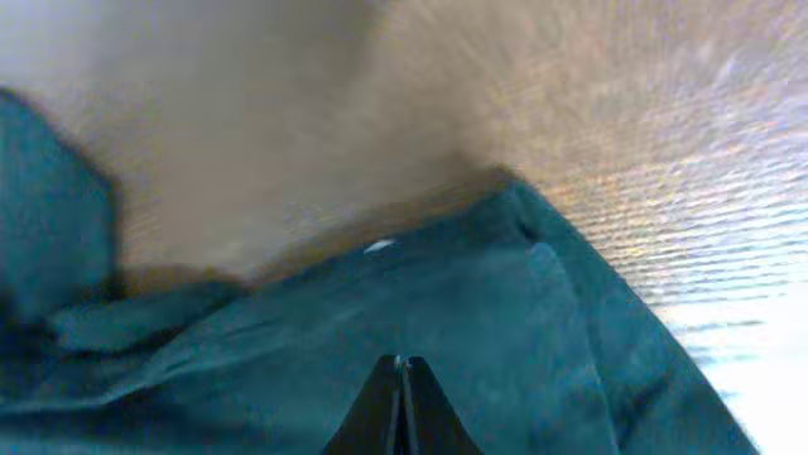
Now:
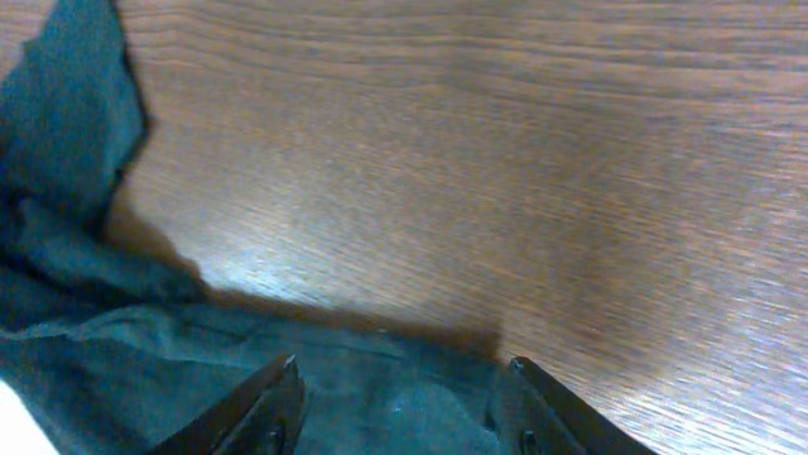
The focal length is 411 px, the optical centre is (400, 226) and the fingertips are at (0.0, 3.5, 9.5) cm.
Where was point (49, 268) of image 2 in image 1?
[103, 345]
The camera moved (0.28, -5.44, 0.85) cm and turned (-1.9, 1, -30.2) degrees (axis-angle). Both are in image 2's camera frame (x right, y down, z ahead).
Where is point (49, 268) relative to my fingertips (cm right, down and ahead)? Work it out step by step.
Same point in image 1: (103, 345)
Lens distortion: small
Corrected for the turn = (103, 345) rotated by (1.9, -1, 30.2) degrees = (77, 164)
Parallax in y = 164 − 268 = -104 px
Pixels from centre = 164 − 226 = -62 px
Depth = (focal length × move down − pixels from centre × move ahead) ÷ parallax = (411 × (-5.44) − (-62) × 0.85) ÷ (-104) = (-2235.84 − (-52.7)) ÷ (-104) = -2183.14 ÷ (-104) = 21.0 cm
Right of the camera ≈ -18.1 cm
Down from the camera ≈ 2.2 cm
From the fingertips = (right, down, depth) − fingertips = (-18.1, 2.2, 21.0) − (0.0, 3.5, 9.5) = (-18.1, -1.3, 11.5) cm
Is that point where the fingertips would close? no
